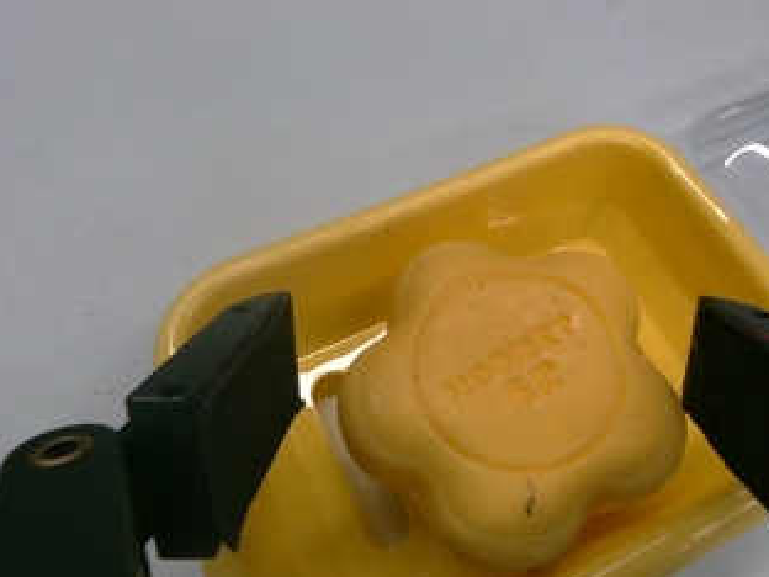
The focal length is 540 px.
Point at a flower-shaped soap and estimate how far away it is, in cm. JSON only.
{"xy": [508, 408], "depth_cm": 9.2}
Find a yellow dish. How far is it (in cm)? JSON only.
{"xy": [597, 191], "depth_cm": 14.2}
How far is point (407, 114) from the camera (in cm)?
18.4
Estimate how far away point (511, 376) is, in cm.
9.5
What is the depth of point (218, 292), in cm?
11.5
